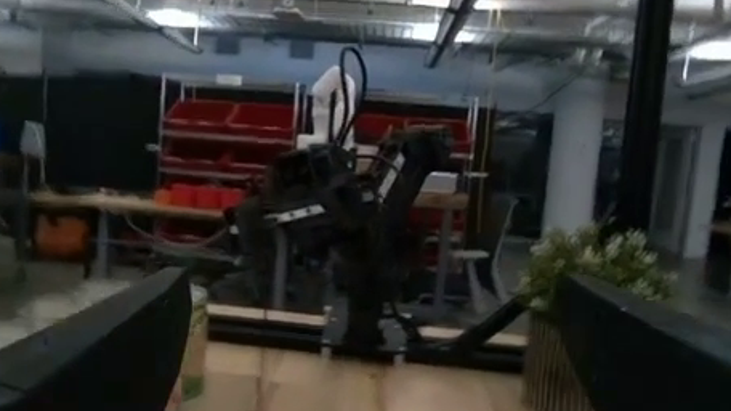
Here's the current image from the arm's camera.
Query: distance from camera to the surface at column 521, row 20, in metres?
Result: 4.439 m
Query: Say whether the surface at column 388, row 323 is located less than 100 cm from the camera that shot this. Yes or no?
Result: yes
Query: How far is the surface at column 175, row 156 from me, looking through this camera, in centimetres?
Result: 389.0 cm
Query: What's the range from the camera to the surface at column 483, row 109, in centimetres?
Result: 430.2 cm
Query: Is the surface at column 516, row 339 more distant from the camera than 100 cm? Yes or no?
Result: no
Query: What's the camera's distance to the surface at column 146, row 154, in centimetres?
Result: 405.2 cm
